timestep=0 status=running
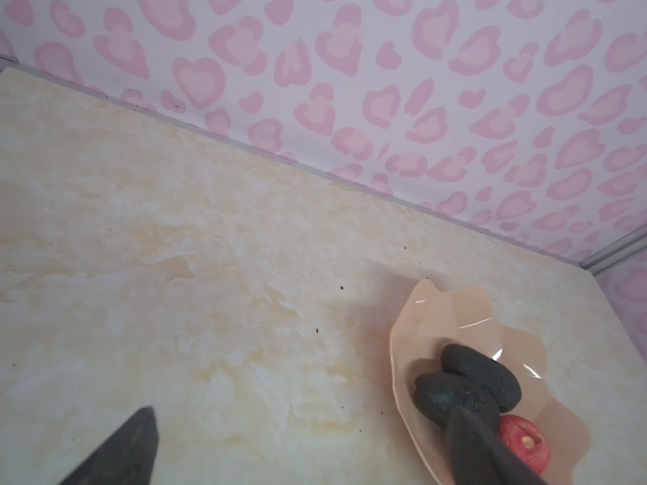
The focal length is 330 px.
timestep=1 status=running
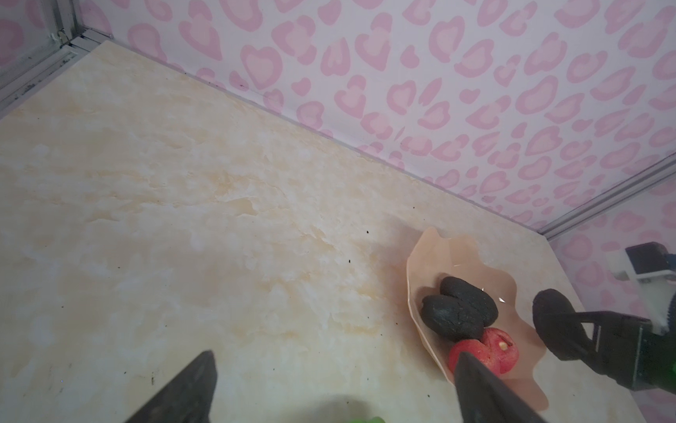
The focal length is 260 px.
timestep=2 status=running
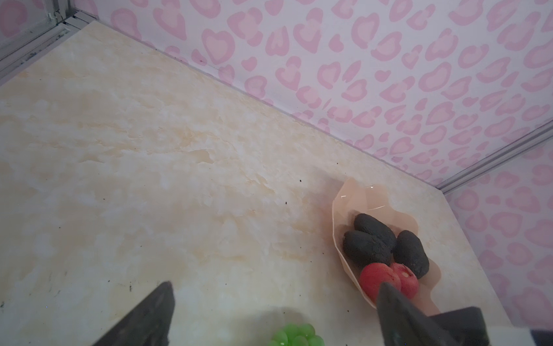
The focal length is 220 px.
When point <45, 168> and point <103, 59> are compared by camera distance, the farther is point <103, 59>.
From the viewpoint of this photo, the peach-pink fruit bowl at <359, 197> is 46.9 centimetres away.
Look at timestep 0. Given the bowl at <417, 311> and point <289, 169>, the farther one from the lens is point <289, 169>.
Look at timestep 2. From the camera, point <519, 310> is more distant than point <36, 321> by 41.5 centimetres.
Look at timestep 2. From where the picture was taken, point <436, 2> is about 43.5 centimetres away.
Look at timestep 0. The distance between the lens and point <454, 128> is 54.4 centimetres.
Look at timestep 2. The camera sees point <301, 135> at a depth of 56.3 centimetres.
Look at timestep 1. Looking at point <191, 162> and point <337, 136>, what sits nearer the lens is point <191, 162>.
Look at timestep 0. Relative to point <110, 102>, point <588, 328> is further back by 18.6 centimetres.
